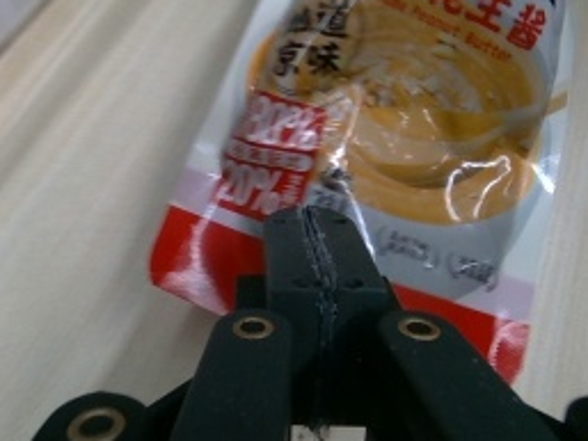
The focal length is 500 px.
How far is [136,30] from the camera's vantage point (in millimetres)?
176

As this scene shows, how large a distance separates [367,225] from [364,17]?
0.063 meters

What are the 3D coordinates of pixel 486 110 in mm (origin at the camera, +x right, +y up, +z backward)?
(47, 27, -124)

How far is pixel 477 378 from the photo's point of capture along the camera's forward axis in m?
0.062

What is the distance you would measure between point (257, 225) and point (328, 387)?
0.040m

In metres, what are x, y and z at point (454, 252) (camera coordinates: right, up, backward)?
(0.032, -0.007, -0.104)

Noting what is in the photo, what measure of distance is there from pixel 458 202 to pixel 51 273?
0.363 feet

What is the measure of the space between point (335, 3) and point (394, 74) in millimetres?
24

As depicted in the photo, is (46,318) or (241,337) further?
(46,318)

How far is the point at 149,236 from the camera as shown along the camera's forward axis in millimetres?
148

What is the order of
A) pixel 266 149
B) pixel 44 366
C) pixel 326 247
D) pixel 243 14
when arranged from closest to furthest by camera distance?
1. pixel 326 247
2. pixel 266 149
3. pixel 44 366
4. pixel 243 14

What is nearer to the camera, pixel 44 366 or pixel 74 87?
pixel 44 366

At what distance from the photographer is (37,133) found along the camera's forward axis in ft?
0.506

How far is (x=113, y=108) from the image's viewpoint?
6.40 inches

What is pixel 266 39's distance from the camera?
12.6cm

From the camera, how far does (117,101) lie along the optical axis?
164mm

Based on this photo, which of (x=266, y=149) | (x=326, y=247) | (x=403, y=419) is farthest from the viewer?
(x=266, y=149)

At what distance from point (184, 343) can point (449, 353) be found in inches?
3.54

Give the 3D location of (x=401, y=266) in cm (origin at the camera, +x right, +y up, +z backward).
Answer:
(2.2, -0.9, -10.2)

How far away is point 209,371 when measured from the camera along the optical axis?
61 millimetres

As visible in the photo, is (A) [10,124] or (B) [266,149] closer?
(B) [266,149]

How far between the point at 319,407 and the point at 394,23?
102 mm

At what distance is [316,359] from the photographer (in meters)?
0.077
